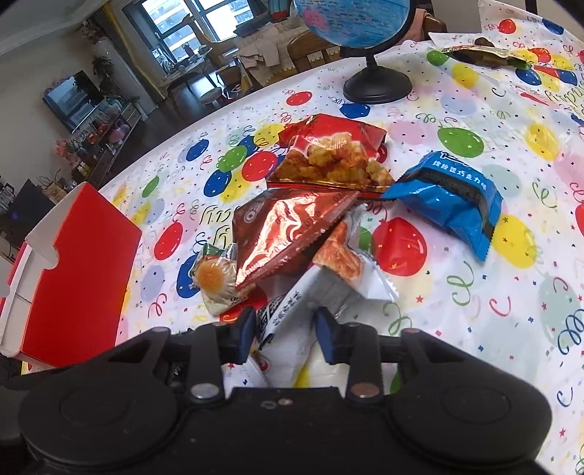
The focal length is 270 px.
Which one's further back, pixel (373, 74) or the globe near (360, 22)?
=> pixel (373, 74)
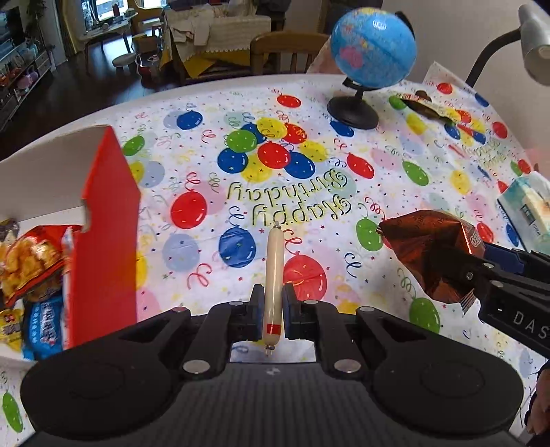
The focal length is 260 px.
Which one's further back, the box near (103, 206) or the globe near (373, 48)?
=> globe
